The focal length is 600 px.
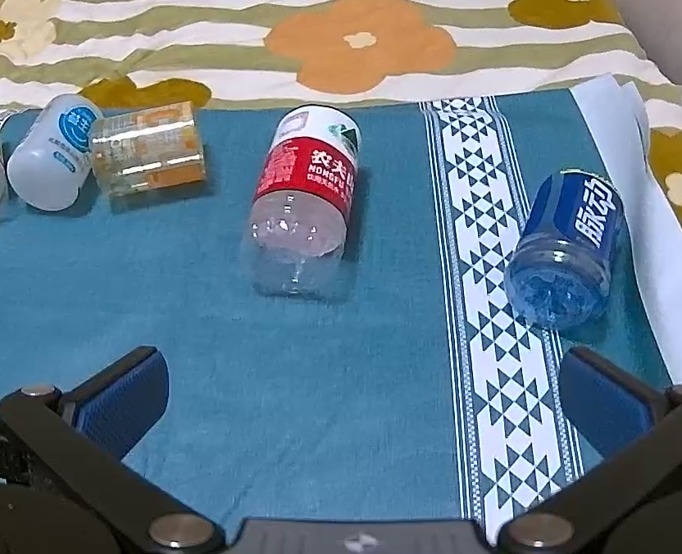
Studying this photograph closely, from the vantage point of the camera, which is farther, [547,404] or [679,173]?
[679,173]

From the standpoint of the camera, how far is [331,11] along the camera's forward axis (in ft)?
3.091

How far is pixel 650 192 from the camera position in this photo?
362 millimetres

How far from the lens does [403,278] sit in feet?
1.297

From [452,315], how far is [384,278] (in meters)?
0.050

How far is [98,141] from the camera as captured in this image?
399 mm

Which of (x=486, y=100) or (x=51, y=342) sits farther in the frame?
(x=486, y=100)

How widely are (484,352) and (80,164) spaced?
1.015 ft

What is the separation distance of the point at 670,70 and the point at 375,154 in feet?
2.822

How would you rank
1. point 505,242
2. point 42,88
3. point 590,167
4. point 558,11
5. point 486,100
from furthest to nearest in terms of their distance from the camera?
point 558,11, point 42,88, point 486,100, point 590,167, point 505,242

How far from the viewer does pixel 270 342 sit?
36.8 cm

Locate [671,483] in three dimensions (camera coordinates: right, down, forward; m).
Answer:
(0.042, 0.028, 0.068)

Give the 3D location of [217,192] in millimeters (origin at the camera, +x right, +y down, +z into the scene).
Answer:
(-91, -61, 442)

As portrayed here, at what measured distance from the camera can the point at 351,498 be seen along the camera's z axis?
306 mm

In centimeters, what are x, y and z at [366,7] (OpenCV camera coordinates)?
(4.2, -44.4, 94.4)

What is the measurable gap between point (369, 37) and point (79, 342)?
70.6cm

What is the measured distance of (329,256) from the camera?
0.380 meters

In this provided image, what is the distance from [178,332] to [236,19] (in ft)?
2.381

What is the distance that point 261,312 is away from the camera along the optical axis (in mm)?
381

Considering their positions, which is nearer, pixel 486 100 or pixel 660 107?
pixel 486 100

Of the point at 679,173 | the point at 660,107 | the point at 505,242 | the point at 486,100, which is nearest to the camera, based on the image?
the point at 505,242

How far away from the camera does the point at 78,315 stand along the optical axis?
37.8 cm

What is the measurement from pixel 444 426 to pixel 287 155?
7.55 inches
